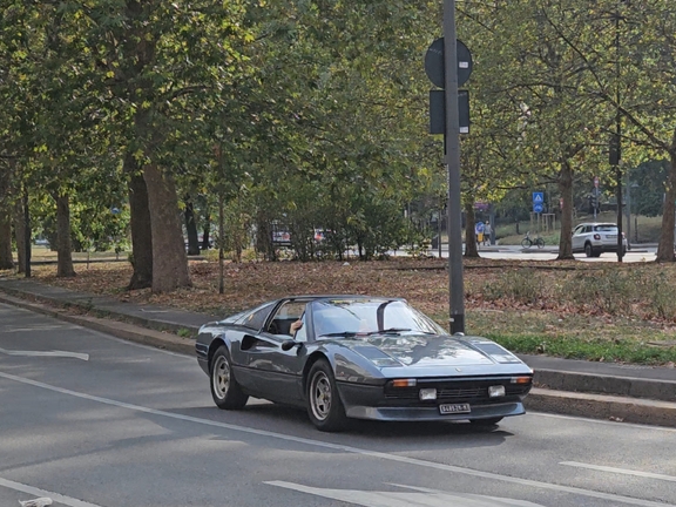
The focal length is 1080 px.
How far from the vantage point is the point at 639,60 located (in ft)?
99.9

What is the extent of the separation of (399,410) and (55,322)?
16.6 metres

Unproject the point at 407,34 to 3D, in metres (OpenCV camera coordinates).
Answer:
(1.47, -4.62, 22.78)

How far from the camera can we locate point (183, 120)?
2301 cm

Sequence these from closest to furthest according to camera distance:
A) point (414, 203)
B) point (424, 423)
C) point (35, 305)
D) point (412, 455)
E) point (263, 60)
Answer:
1. point (412, 455)
2. point (424, 423)
3. point (263, 60)
4. point (35, 305)
5. point (414, 203)

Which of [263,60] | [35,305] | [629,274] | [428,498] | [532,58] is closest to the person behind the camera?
[428,498]

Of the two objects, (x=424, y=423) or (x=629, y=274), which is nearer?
(x=424, y=423)

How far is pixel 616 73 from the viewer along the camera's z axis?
3039 centimetres

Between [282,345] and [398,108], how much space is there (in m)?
19.3

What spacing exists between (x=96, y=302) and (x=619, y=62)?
1565 centimetres

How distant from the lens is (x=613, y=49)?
3098 centimetres

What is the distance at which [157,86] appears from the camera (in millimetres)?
21086

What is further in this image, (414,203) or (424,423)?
(414,203)

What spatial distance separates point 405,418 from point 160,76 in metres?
12.3

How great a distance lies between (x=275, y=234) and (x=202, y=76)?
2227 centimetres

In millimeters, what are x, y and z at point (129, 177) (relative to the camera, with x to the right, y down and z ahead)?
(-5166, -1877, 26870)

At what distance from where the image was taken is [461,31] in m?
33.9

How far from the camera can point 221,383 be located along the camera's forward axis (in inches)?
472

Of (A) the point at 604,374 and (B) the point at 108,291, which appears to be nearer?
(A) the point at 604,374

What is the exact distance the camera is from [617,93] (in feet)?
101

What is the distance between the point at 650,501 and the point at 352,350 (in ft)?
11.2

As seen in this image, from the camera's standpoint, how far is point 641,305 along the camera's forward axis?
61.1ft

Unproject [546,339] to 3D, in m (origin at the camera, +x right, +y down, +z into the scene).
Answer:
(2.88, 1.19, 14.90)
